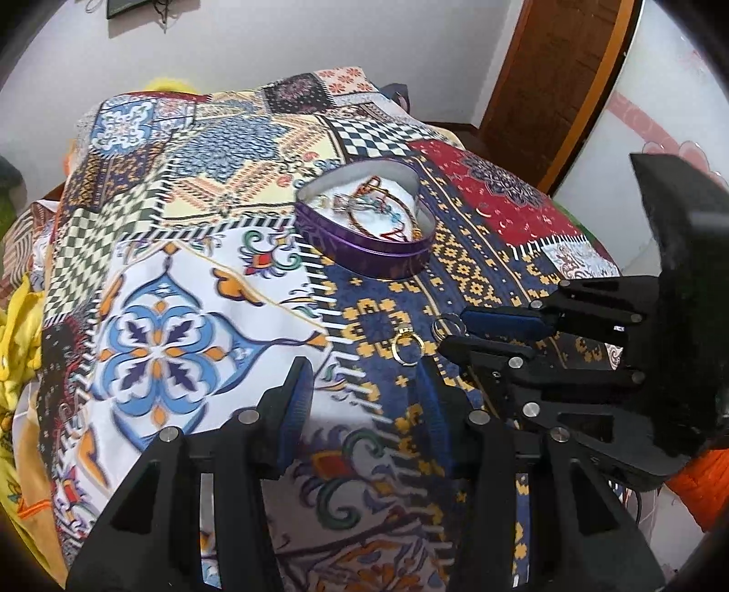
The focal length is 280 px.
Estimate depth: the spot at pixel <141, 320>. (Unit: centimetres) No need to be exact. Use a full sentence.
The distance between the lens and the spot at pixel <141, 320> is 11 cm.
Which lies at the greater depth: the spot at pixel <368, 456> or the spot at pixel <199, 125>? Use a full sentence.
Between the spot at pixel <368, 456> and the spot at pixel <199, 125>, the greater distance from the camera belongs to the spot at pixel <199, 125>.
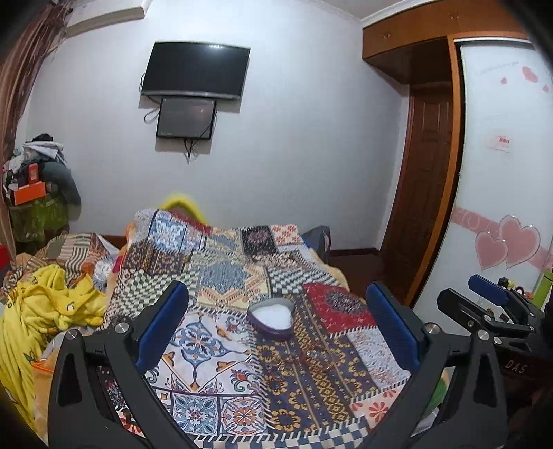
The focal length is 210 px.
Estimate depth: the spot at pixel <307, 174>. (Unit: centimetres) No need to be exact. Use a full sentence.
The distance between the lens and the spot at pixel <307, 174> is 170 cm.
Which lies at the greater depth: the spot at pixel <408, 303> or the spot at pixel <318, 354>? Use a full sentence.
Between the spot at pixel <408, 303> and the spot at pixel <318, 354>, the greater distance from the camera belongs to the spot at pixel <408, 303>.
